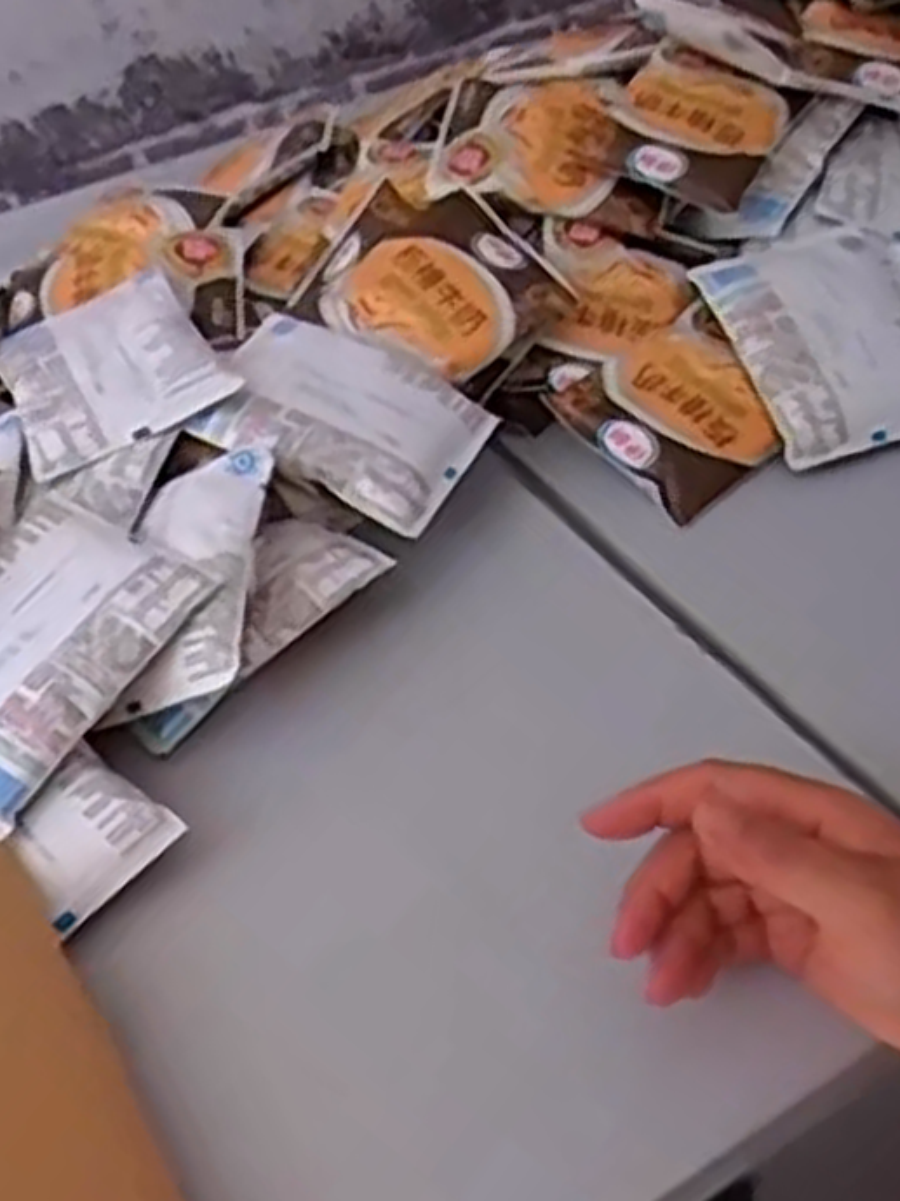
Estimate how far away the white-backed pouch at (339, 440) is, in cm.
64.2
